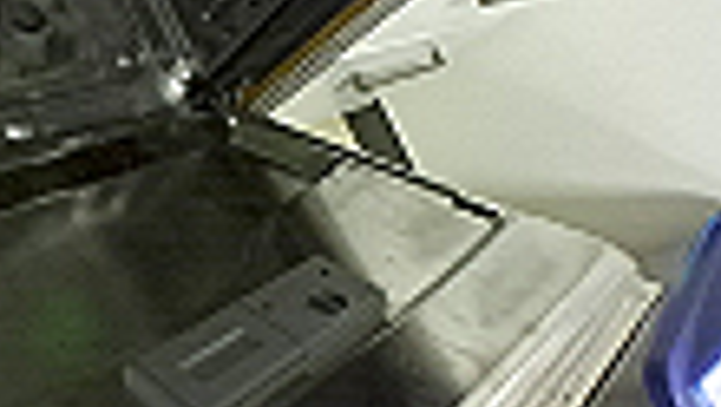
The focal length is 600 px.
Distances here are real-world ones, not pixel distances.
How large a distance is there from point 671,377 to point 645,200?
50.3cm

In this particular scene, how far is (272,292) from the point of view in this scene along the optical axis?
40.5 centimetres

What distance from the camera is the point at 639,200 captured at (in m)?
1.07

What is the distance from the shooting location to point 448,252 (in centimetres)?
48.0

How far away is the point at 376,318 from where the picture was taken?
0.40 metres

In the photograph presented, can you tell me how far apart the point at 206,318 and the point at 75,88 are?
0.37 meters

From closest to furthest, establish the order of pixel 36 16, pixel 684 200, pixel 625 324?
1. pixel 625 324
2. pixel 36 16
3. pixel 684 200

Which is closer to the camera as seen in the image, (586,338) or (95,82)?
(586,338)

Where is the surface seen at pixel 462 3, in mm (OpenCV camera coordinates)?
(136, -274, 852)

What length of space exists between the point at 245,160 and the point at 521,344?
14.12 inches

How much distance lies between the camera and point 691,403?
0.62m

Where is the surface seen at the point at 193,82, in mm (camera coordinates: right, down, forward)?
(-208, -151, 725)

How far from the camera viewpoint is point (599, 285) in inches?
19.61

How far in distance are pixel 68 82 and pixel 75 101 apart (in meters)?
0.02

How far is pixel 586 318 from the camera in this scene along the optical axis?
1.549 feet

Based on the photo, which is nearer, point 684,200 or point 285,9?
point 285,9

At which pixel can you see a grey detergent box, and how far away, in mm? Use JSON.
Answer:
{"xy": [252, 331], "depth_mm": 369}

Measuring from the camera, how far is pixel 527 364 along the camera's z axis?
0.39m
